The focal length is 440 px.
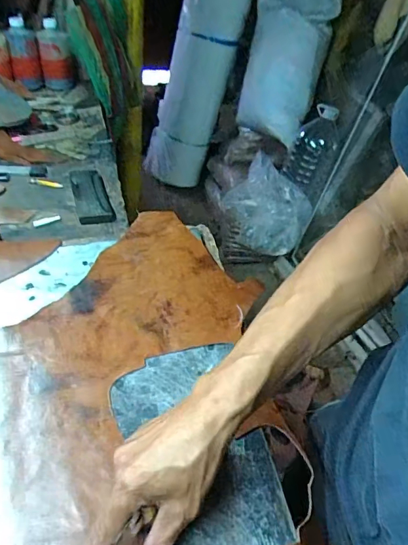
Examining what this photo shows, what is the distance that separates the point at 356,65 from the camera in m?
1.844

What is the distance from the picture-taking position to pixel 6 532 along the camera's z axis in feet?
1.172

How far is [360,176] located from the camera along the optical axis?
5.982ft

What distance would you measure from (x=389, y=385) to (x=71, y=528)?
0.282m

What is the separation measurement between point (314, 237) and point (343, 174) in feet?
0.915

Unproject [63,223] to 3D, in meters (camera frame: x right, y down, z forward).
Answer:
(-0.220, -0.077, 0.689)

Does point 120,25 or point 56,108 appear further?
point 120,25

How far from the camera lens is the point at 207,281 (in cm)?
56.4

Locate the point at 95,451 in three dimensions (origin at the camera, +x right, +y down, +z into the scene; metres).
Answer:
(-0.102, 0.169, 0.412)

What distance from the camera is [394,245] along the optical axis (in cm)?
36.7

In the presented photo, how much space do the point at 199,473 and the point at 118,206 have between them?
51.8cm

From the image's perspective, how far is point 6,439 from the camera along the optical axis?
414 mm

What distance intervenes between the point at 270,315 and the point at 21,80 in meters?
0.988

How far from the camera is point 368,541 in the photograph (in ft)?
1.045

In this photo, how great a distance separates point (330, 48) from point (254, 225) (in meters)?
0.816

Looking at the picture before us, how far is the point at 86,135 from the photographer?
93.9 cm

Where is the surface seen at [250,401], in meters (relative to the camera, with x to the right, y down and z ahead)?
(0.036, 0.100, 0.339)

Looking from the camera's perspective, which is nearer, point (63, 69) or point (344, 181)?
point (63, 69)

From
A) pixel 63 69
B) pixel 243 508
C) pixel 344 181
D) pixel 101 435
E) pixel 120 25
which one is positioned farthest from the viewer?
pixel 344 181

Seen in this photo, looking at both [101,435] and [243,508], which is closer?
[243,508]

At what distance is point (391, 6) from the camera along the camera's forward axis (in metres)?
1.496

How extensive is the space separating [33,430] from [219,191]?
1704mm

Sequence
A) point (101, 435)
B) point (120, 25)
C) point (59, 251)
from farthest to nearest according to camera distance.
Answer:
1. point (120, 25)
2. point (59, 251)
3. point (101, 435)
